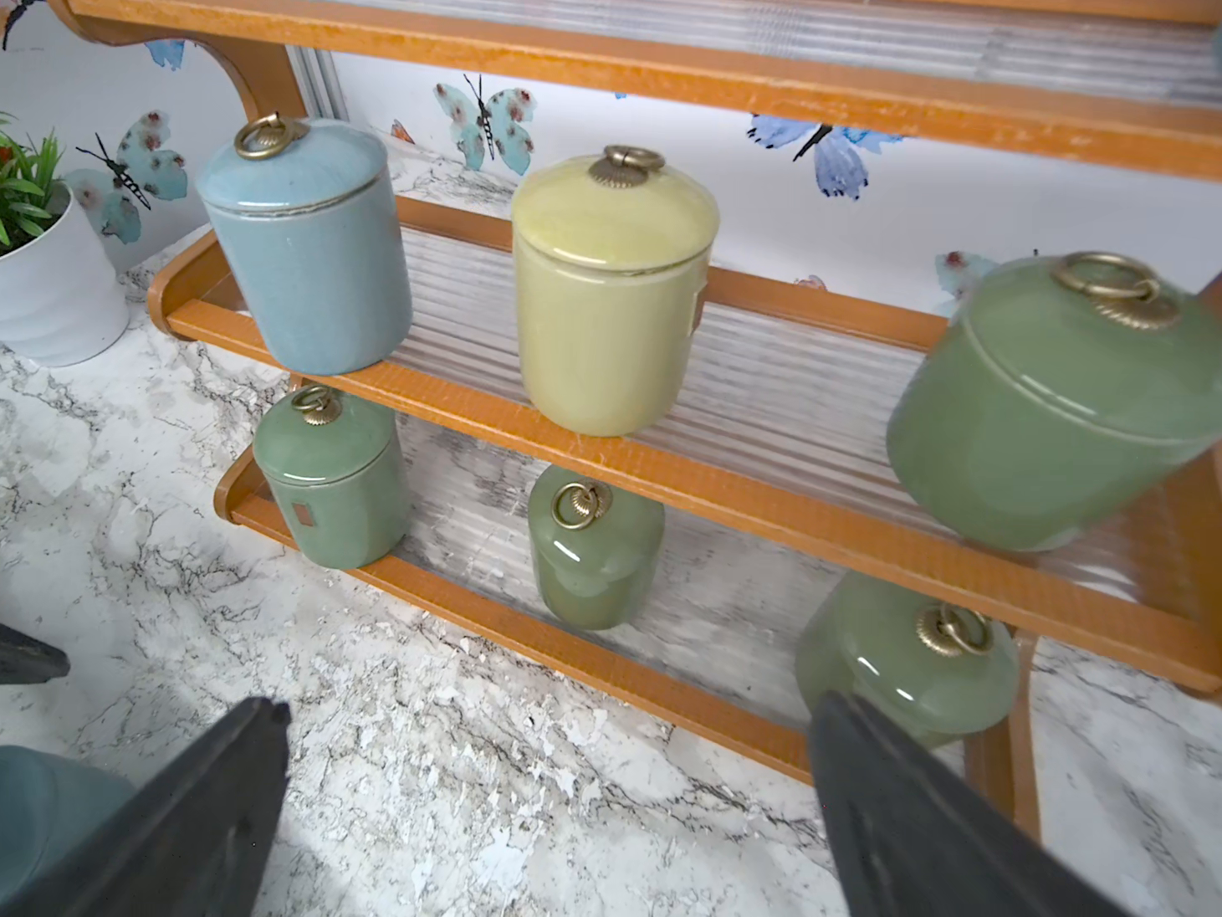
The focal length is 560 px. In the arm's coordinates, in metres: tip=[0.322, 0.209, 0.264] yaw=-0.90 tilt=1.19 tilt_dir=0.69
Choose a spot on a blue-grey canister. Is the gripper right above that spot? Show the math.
Blue-grey canister: at (293, 190)
Where the gripper would land: (550, 874)
Gap right in the image ≈ -0.097 m
Gap up in the image ≈ 0.179 m
Image right, in the arm's axes = (cos(yaw), sin(yaw)) = (cos(-0.90), sin(-0.90)) = (0.622, -0.783)
Image up, in the arm's axes = (-sin(yaw), cos(yaw)) = (0.783, 0.622)
Move = gap right × image right + gap up × image up = -0.097 × (0.622, -0.783) + 0.179 × (0.783, 0.622) = (0.080, 0.187) m
Goal = tip + move = (0.322, 0.209) + (0.080, 0.187) = (0.402, 0.396) m
Distance to move = √(0.080² + 0.187²) = 0.203 m
Lined up (within 0.02 m)? 0.203 ≥ 0.02, so no
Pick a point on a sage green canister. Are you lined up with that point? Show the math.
Sage green canister: at (327, 451)
Where the gripper would land: (550, 874)
Gap right in the image ≈ -0.121 m
Gap up in the image ≈ 0.163 m
Image right, in the arm's axes = (cos(yaw), sin(yaw)) = (cos(-0.90), sin(-0.90)) = (0.622, -0.783)
Image up, in the arm's axes = (-sin(yaw), cos(yaw)) = (0.783, 0.622)
Move = gap right × image right + gap up × image up = -0.121 × (0.622, -0.783) + 0.163 × (0.783, 0.622) = (0.052, 0.196) m
Goal = tip + move = (0.322, 0.209) + (0.052, 0.196) = (0.374, 0.405) m
Distance to move = √(0.052² + 0.196²) = 0.203 m
Lined up (within 0.02 m)? 0.203 ≥ 0.02, so no
